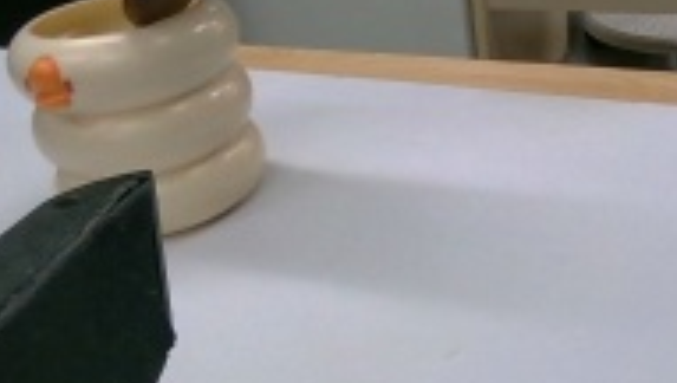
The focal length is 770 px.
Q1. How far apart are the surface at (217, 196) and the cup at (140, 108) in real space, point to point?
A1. About 5.6 centimeters, straight-line.

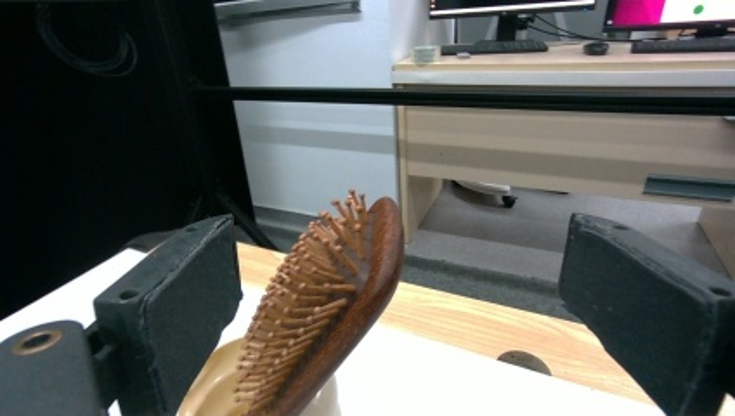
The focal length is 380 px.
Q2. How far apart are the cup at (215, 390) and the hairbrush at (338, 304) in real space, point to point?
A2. About 13.5 centimeters, straight-line.

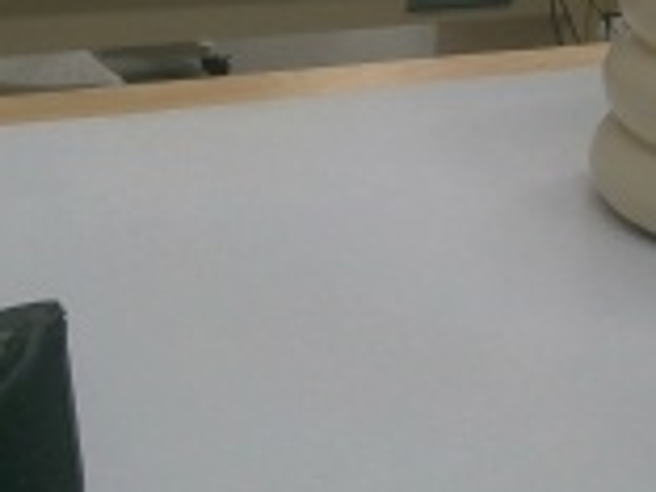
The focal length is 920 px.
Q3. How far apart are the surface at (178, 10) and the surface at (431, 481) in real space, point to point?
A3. About 134.6 centimeters, straight-line.

